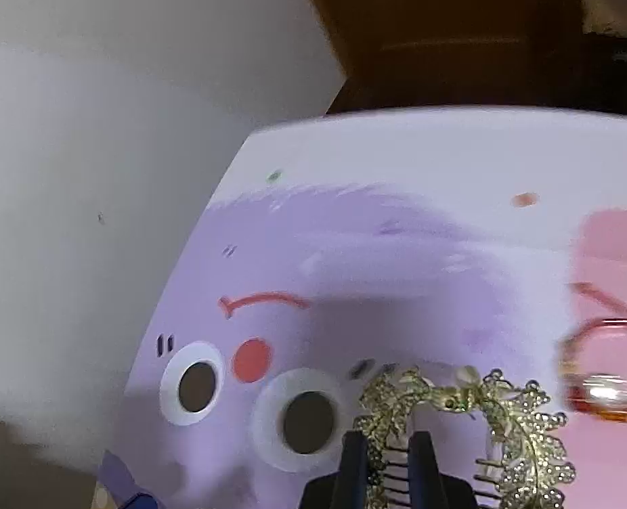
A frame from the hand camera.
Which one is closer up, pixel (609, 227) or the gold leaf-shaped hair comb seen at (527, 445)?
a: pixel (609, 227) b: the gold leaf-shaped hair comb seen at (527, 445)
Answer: b
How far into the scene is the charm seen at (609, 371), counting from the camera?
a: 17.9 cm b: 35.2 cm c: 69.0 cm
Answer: a
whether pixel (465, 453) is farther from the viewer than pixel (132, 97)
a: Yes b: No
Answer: b
